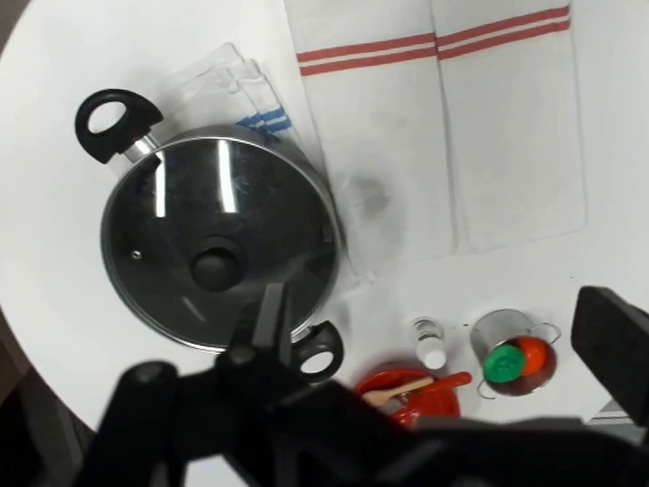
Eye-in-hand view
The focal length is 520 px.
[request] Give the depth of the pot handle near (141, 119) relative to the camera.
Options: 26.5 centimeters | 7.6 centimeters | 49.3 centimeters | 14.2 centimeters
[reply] 49.3 centimeters
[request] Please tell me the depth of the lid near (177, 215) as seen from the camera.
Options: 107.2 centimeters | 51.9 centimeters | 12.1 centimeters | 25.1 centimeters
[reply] 51.9 centimeters
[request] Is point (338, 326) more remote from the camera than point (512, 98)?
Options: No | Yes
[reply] Yes
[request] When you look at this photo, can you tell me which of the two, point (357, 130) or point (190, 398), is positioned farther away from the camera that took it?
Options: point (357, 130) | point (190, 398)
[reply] point (357, 130)
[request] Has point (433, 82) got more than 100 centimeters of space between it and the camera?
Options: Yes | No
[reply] No
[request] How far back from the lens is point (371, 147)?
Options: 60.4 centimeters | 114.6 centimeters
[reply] 60.4 centimeters
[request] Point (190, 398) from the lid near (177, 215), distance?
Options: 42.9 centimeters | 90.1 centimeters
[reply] 42.9 centimeters
